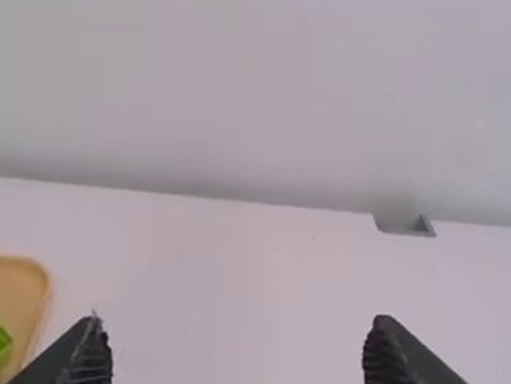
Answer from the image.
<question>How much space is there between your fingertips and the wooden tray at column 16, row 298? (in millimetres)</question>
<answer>around 401 millimetres</answer>
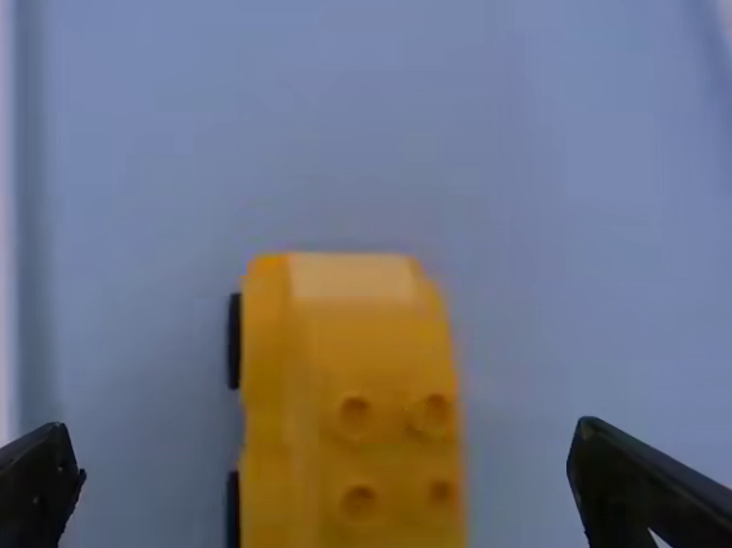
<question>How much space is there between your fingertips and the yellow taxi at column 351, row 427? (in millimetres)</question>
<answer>around 21 millimetres</answer>
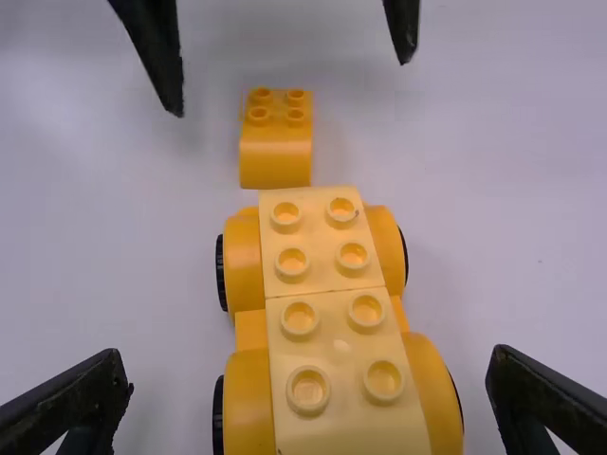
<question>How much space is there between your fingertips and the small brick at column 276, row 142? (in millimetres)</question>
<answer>around 98 millimetres</answer>
